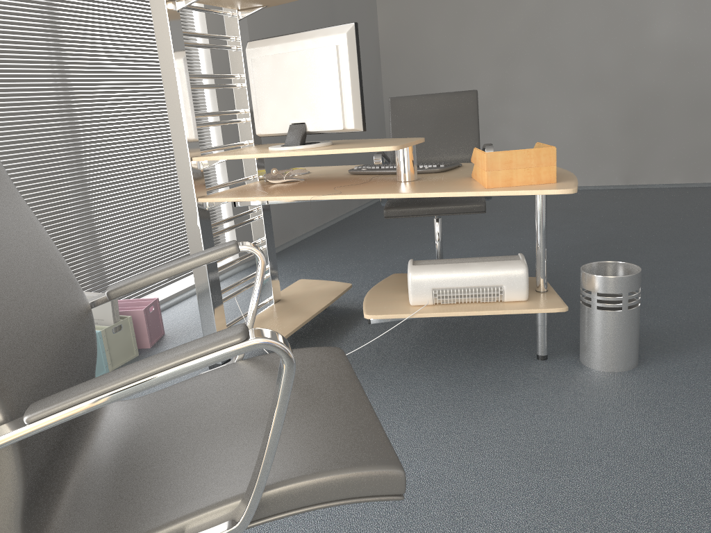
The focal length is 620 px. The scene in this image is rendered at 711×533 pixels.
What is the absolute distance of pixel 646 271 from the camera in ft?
11.2

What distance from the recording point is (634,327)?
224cm

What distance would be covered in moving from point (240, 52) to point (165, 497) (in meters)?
2.20

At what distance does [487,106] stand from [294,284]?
388cm

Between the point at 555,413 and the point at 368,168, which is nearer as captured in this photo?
the point at 555,413

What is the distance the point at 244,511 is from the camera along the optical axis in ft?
2.62

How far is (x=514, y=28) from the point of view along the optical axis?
6.00 m

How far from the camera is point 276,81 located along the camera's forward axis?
2.35 m

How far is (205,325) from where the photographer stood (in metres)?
2.55

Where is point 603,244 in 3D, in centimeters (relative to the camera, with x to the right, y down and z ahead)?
(162, -14, 403)

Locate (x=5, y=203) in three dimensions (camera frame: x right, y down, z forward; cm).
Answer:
(-59, -11, 104)

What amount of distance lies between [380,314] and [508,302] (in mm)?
471

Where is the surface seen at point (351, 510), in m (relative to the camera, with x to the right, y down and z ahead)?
(-0.01, 0.65, 1.63)

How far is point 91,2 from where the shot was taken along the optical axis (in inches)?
121

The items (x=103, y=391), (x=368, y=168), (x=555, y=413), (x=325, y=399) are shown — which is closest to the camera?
(x=103, y=391)

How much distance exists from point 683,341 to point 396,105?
1.86 meters

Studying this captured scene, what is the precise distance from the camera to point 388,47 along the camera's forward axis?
6521mm

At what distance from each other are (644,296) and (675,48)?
3.60 metres

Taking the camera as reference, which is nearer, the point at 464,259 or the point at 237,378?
the point at 237,378

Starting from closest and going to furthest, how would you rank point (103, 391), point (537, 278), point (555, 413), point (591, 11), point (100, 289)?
point (103, 391) < point (555, 413) < point (537, 278) < point (100, 289) < point (591, 11)

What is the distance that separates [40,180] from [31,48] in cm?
59

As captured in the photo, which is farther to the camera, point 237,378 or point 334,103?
point 334,103

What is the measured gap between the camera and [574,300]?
120 inches
